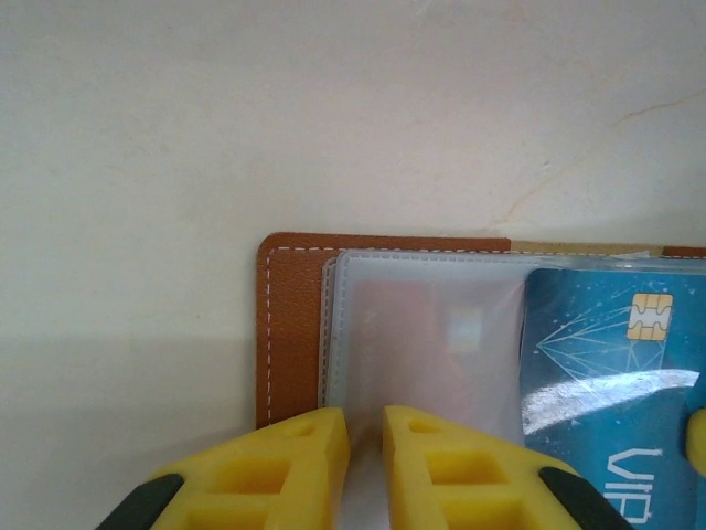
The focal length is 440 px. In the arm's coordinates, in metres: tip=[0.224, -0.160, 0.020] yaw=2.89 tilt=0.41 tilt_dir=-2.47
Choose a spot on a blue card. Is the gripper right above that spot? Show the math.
Blue card: pixel (613, 361)
Where the gripper would land: (359, 423)
Offset right in the picture ≈ 0.057 m
Offset up in the picture ≈ 0.011 m
Picture right, in the arm's axes = (cos(yaw), sin(yaw)) = (cos(2.89), sin(2.89)) = (-0.969, 0.249)
Picture up, in the arm's axes = (-sin(yaw), cos(yaw)) = (-0.249, -0.969)
Move = offset right × picture right + offset up × picture up = 0.057 × (-0.969, 0.249) + 0.011 × (-0.249, -0.969) = (-0.058, 0.004) m
Target = tip + move = (0.224, -0.160) + (-0.058, 0.004) = (0.166, -0.156) m
Length of the move = √((-0.058)² + 0.004²) = 0.058 m
Lined up (within 0.02 m)? 0.058 ≥ 0.02, so no
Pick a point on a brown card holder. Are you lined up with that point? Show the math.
Brown card holder: pixel (292, 258)
Where the gripper would land: (359, 423)
Offset right in the picture ≈ -0.014 m
Offset up in the picture ≈ 0.037 m
Picture right, in the arm's axes = (cos(yaw), sin(yaw)) = (cos(2.89), sin(2.89)) = (-0.969, 0.249)
Picture up, in the arm's axes = (-sin(yaw), cos(yaw)) = (-0.249, -0.969)
Move = offset right × picture right + offset up × picture up = -0.014 × (-0.969, 0.249) + 0.037 × (-0.249, -0.969) = (0.004, -0.039) m
Target = tip + move = (0.224, -0.160) + (0.004, -0.039) = (0.228, -0.199) m
Length of the move = √(0.004² + (-0.039)²) = 0.039 m
Lined up (within 0.02 m)? 0.039 ≥ 0.02, so no
